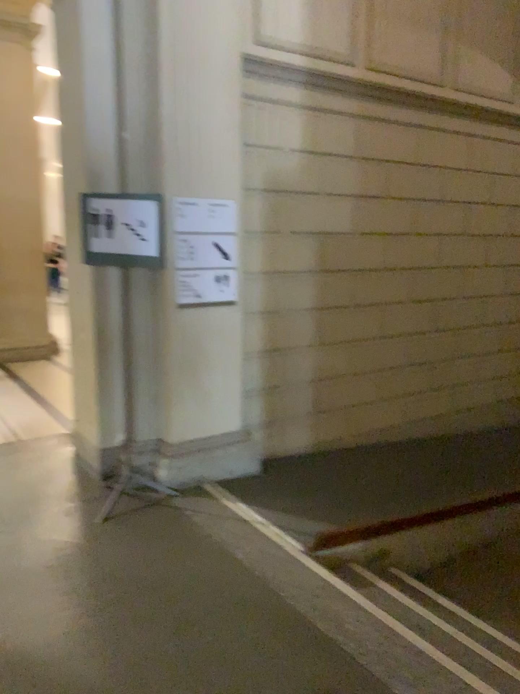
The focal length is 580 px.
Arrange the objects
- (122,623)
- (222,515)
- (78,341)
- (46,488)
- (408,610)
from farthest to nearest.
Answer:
(78,341), (46,488), (222,515), (408,610), (122,623)

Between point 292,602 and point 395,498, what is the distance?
1447mm

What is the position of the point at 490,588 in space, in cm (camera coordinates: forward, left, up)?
(332, -131, -139)

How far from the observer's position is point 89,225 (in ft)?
11.0

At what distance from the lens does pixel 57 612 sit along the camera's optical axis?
245 cm

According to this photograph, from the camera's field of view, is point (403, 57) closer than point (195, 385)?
No

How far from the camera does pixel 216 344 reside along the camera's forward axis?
151 inches

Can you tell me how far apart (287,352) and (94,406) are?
56.5 inches

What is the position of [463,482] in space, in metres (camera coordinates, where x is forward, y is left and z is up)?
(4.11, -1.43, -0.98)

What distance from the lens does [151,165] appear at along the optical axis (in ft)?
11.4

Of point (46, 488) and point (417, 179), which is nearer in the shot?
point (46, 488)

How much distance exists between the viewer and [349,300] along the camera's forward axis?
4633 mm

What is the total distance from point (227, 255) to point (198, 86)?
1017 mm

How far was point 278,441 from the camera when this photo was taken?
14.5ft

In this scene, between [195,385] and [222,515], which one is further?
[195,385]

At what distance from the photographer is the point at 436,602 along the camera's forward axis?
292 cm

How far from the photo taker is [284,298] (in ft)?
14.0

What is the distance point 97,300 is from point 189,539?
164 centimetres

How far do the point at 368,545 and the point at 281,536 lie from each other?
0.57 m

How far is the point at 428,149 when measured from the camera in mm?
4832

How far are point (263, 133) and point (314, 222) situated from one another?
29.6 inches

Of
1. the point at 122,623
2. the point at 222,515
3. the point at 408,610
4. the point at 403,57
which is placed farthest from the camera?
the point at 403,57

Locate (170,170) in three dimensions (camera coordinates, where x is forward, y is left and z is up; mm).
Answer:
(3465, 542, 1042)
